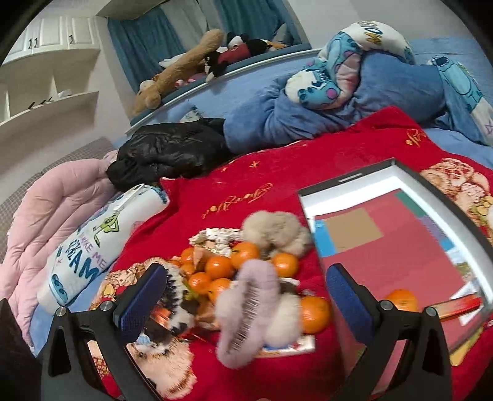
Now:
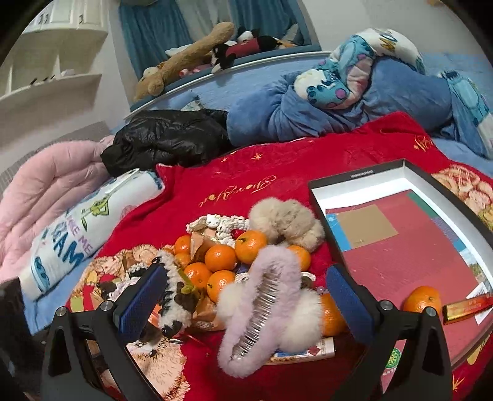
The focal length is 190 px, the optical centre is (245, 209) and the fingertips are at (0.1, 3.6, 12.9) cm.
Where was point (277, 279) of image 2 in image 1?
[258, 286]
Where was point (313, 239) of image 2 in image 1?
[300, 246]
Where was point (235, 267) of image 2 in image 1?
[232, 275]
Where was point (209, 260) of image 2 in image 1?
[209, 270]
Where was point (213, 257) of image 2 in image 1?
[212, 267]
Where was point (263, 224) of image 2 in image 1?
[254, 236]
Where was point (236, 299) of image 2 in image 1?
[229, 302]
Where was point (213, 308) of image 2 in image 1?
[213, 311]
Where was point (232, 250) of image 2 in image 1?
[228, 260]
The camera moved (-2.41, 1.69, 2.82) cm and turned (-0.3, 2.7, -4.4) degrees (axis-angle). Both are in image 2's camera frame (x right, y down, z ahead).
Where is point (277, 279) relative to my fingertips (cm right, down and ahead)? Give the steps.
In image 1: (258, 286)
Lens distortion: small
With the camera's turn undone = (258, 286) rotated by (0.3, -2.7, 4.4) degrees = (243, 285)
Disparity in x = 243 - 277 = -34 px
Pixels from centre = 243 - 245 = -2 px
Depth = (focal length × move right - pixels from centre × move ahead) / disparity = (190 × (-2.41) - (-2) × 2.82) / (-34) = (-457.9 - (-5.64)) / (-34) = -452.26 / (-34) = 13.3 cm
Right of the camera ≈ 2.4 cm
Down from the camera ≈ 5.2 cm
Offset = (right, down, depth) - fingertips = (2.4, 5.2, 13.3) - (0.1, 3.6, 12.9) = (2.3, 1.6, 0.4) cm
Is that point where the fingertips would close? maybe
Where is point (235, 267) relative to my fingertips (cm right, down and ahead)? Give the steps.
In image 1: (232, 275)
Lens distortion: small
With the camera's turn undone = (232, 275) rotated by (0.3, -2.7, 4.4) degrees = (218, 273)
Disparity in x = 218 - 235 = -17 px
Pixels from centre = 218 - 245 = -27 px
Depth = (focal length × move right - pixels from centre × move ahead) / disparity = (190 × (-2.41) - (-27) × 2.82) / (-17) = (-457.9 - (-76.14)) / (-17) = -381.76 / (-17) = 22.5 cm
Right of the camera ≈ -1.3 cm
Down from the camera ≈ 7.1 cm
Offset = (right, down, depth) - fingertips = (-1.3, 7.1, 22.5) - (0.1, 3.6, 12.9) = (-1.4, 3.5, 9.6) cm
Is that point where the fingertips would close? no
